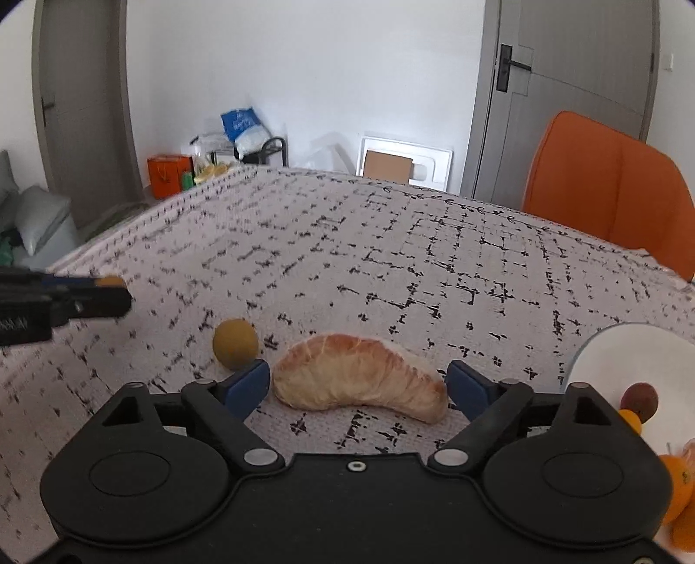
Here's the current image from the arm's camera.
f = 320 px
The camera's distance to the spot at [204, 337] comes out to 0.179 m.
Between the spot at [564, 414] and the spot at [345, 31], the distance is 1.741 m.
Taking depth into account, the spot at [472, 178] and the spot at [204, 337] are 1.508 m apart.
